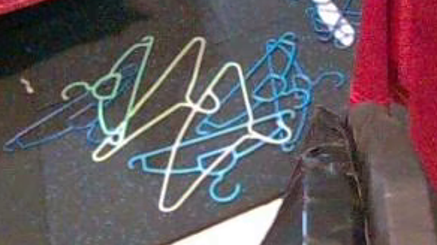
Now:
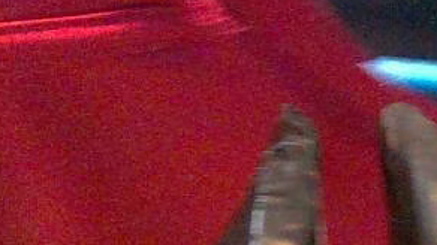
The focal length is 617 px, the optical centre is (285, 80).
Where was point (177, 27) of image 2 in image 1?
moved
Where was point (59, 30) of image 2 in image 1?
moved
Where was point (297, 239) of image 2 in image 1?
on the gripper
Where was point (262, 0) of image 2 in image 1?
moved
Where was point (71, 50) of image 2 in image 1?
moved
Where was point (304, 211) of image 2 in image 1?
on the gripper
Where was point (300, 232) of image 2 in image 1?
on the gripper
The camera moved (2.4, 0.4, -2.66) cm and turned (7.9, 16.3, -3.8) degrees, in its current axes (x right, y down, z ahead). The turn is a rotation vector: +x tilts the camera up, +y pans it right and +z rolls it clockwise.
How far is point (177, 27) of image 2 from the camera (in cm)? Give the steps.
Match in image 1: it moved, so can't triangulate
Depth by eye ≈ 12.8 cm
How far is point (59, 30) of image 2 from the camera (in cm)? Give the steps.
Match in image 1: it moved, so can't triangulate
Depth by eye ≈ 13.0 cm
